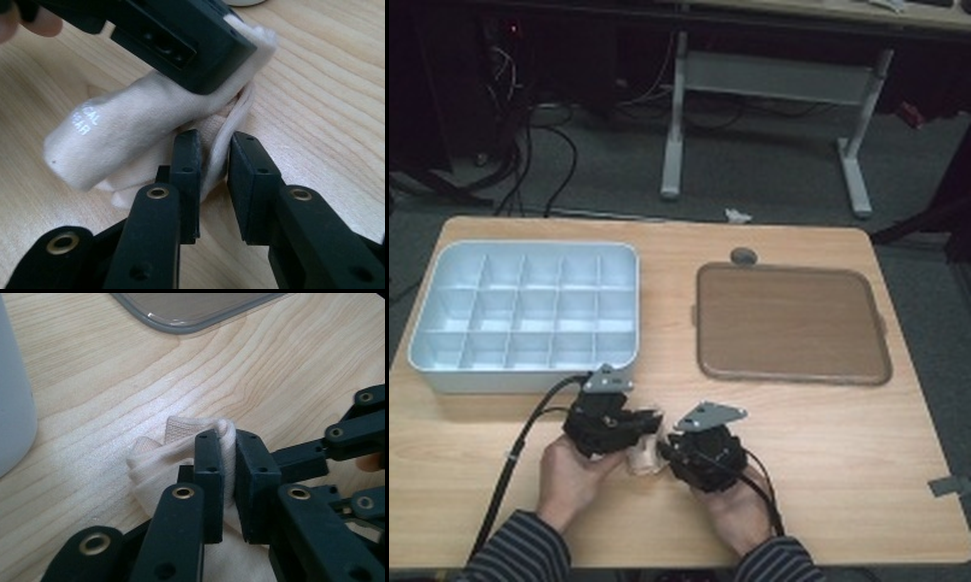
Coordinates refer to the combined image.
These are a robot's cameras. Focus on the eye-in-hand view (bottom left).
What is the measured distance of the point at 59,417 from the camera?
13.9 centimetres

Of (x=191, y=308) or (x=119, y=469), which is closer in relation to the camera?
(x=119, y=469)

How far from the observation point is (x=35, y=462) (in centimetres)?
12.4

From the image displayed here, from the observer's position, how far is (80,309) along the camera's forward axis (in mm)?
184

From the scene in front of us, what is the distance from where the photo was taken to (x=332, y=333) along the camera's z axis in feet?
0.871

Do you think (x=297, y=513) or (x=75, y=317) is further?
(x=75, y=317)

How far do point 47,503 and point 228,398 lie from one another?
0.400 ft

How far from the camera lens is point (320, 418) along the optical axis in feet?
0.634

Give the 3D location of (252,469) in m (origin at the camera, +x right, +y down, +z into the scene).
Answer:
(0.017, 0.009, 0.075)

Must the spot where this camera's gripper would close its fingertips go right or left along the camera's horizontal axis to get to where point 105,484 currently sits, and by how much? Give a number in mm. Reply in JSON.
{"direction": "left", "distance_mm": 55}

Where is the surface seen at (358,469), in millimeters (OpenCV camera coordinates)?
(115, 22, 178)

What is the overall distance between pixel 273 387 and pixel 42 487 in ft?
0.534

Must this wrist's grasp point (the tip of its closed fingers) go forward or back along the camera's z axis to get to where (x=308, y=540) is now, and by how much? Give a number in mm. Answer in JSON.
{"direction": "back", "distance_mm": 61}

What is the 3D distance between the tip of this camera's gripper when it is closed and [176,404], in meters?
0.062

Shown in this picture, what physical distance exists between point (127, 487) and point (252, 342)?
159 millimetres

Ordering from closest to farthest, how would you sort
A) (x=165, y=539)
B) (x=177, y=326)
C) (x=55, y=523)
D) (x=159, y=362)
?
1. (x=165, y=539)
2. (x=55, y=523)
3. (x=159, y=362)
4. (x=177, y=326)

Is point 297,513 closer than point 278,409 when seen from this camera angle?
Yes

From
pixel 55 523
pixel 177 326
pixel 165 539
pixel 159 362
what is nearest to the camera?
pixel 165 539

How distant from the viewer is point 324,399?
0.207 meters

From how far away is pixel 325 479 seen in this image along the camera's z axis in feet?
0.543

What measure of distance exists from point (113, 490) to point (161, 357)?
9.9cm

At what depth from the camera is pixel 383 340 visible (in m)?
0.292

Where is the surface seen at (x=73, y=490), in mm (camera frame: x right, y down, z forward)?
(-55, 25, 122)

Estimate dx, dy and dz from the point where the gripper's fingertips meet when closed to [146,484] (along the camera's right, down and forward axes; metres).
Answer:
(-0.029, 0.009, -0.019)

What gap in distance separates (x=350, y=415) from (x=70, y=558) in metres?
0.129

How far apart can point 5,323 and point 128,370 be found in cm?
9.2

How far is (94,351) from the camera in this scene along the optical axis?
168 millimetres
